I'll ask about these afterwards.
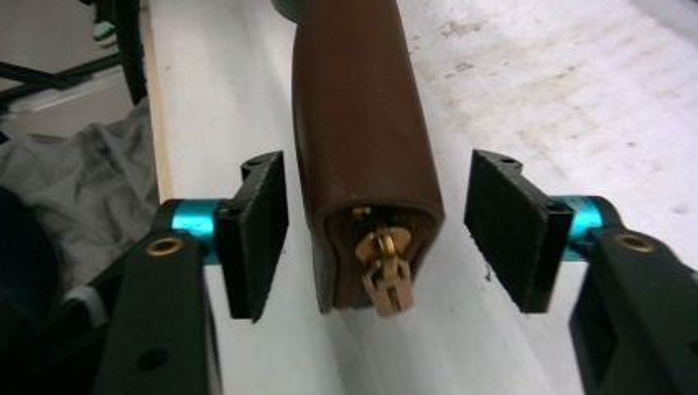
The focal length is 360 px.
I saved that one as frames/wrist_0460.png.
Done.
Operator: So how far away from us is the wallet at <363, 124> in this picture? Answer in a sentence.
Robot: The depth is 3.9 inches.
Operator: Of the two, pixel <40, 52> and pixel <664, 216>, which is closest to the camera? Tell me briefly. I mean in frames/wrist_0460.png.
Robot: Pixel <664, 216>, it seems.
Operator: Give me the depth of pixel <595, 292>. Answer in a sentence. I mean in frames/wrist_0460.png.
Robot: The camera is 2.7 inches from pixel <595, 292>.
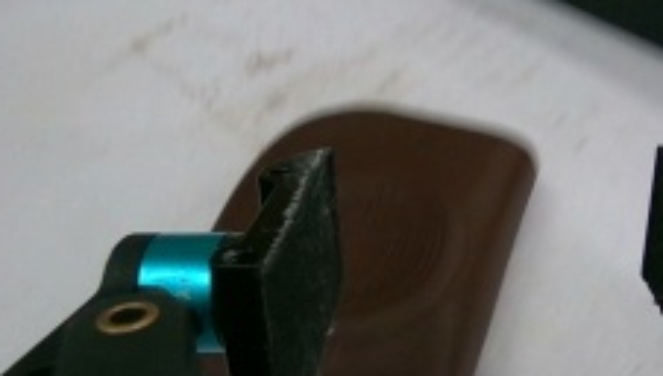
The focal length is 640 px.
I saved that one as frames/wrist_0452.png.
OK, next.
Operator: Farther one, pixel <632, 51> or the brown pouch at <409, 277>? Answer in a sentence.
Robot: Pixel <632, 51> is the more distant one.
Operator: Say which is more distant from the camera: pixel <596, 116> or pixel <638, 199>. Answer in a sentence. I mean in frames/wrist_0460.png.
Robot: Pixel <596, 116>, it's more distant.
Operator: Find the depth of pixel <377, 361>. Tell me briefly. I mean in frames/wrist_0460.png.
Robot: Depth: 4.9 inches.
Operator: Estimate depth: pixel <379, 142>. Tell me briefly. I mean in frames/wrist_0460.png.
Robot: 3.9 inches from the camera.
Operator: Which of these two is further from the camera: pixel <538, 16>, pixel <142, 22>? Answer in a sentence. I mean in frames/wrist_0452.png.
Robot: The more distant is pixel <142, 22>.
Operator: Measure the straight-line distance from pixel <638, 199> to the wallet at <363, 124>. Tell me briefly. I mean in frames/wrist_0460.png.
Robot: Just about 4.6 inches.
